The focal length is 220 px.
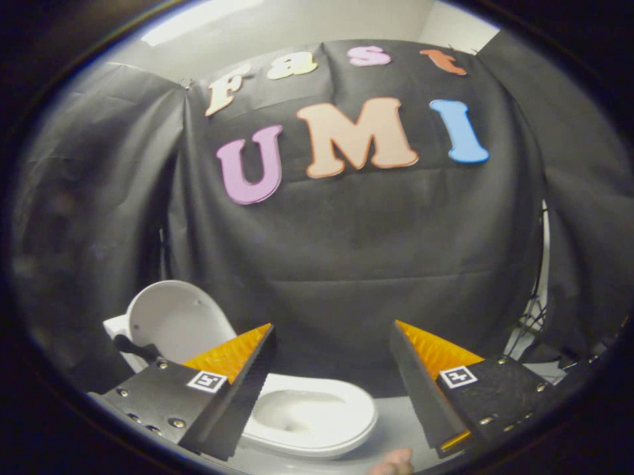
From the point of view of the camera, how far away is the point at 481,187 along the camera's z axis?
54.3 centimetres

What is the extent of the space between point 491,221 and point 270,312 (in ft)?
2.903

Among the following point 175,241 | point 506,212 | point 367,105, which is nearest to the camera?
point 506,212

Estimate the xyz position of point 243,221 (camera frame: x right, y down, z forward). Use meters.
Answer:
(-0.280, -0.069, 0.791)

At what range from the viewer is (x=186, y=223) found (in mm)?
789

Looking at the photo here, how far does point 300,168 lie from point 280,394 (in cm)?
80.9

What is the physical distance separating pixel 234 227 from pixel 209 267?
0.235 meters

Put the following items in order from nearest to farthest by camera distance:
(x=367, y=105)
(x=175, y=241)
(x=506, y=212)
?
(x=506, y=212) → (x=367, y=105) → (x=175, y=241)

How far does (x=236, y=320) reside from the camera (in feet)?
2.754

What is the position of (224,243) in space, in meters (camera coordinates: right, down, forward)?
(-0.373, 0.023, 0.822)

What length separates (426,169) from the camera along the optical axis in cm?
59.7

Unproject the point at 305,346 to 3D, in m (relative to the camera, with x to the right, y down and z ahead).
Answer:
(-0.054, 0.492, 0.754)

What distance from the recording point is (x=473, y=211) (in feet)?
1.831

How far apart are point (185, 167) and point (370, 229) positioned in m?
0.863

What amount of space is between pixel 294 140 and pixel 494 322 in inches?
42.47

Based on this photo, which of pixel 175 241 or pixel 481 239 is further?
pixel 175 241

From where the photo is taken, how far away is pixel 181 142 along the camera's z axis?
80.4 centimetres

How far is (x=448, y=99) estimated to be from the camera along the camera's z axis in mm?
530

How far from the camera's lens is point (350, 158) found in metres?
0.647

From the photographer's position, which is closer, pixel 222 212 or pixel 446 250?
pixel 446 250

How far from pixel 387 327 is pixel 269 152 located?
0.828 m

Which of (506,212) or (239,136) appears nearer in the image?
(506,212)

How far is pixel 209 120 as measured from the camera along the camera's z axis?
802mm
